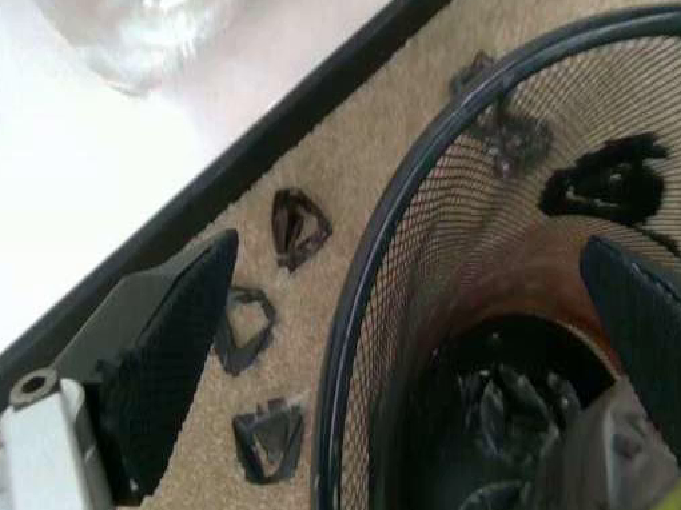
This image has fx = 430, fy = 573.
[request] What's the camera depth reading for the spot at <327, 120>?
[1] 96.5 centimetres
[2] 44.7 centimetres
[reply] 2
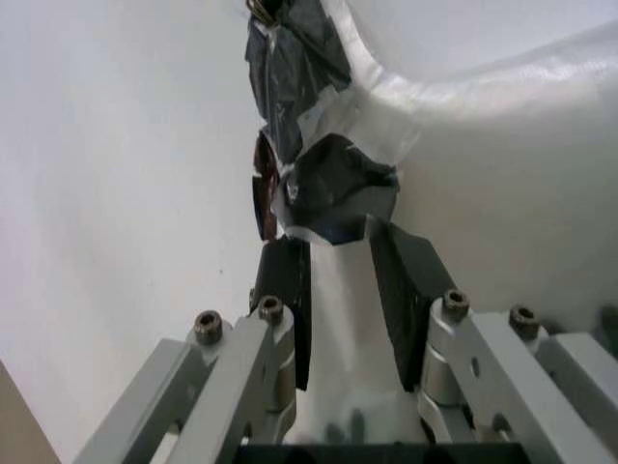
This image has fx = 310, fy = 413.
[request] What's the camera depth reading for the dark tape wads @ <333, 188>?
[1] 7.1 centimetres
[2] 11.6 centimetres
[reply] 2
